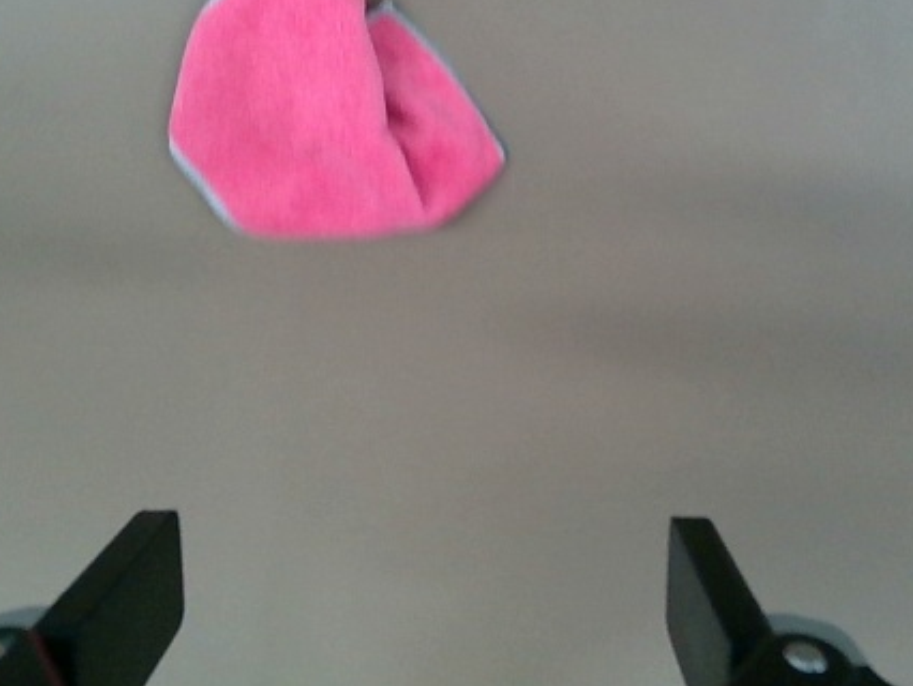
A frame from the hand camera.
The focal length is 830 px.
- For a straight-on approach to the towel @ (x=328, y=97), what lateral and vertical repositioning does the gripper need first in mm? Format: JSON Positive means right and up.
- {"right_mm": -75, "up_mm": 98}
